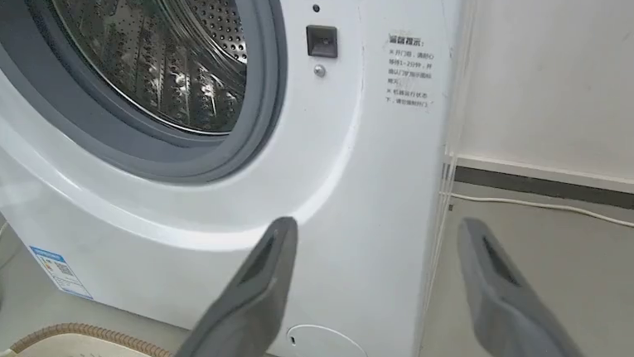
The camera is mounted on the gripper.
Q: How far does the camera sit from the spot at pixel (65,91) (mm)?
A: Around 487 mm
Q: Tell me whether the spot at pixel (207,190) is closer to the camera than the spot at pixel (505,12). Return a boolean.
A: True
Q: What distance is the spot at pixel (350,61) from the camera at (mm)?
A: Around 297 mm
Q: The spot at pixel (459,178) is it farther from camera than the spot at pixel (8,325)? Return a boolean.
A: True
Q: How far into the scene is the spot at pixel (616,312), counting from the camera (mm)?
A: Around 602 mm
